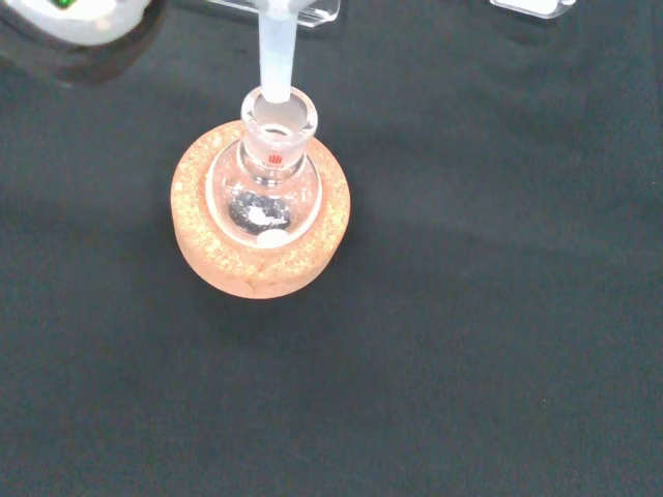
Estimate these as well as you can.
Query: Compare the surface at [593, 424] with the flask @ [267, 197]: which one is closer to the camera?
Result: flask @ [267, 197]
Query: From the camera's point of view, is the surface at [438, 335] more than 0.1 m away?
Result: Yes
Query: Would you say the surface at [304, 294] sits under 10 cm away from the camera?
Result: No
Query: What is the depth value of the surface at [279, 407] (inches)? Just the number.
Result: 10.9
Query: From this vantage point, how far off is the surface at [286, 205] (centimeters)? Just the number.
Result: 26.5
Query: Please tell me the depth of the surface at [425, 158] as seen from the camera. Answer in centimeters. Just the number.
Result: 33.4
